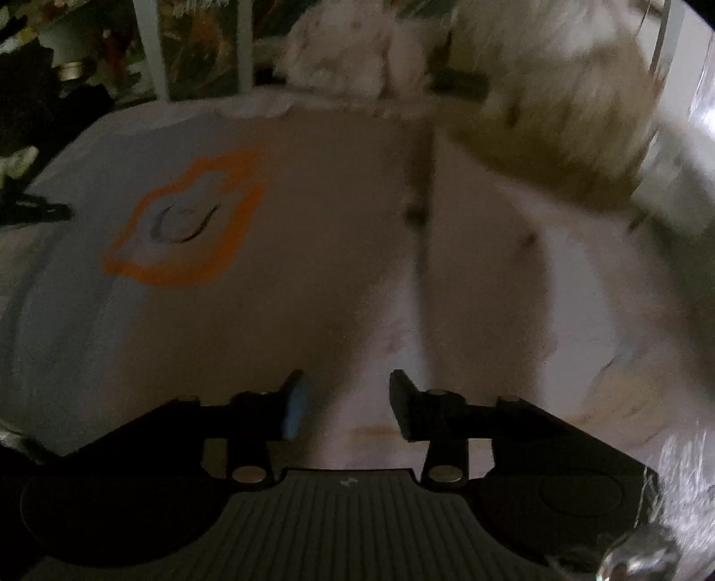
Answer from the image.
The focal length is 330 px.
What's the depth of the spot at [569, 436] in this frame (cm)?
around 6.2 cm
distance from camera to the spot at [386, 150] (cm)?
around 32.4 cm
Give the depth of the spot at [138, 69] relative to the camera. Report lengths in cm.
around 48.5 cm
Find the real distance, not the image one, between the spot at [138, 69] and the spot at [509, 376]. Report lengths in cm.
around 82.1 cm
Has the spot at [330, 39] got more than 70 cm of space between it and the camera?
no
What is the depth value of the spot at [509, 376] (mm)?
around 191 mm
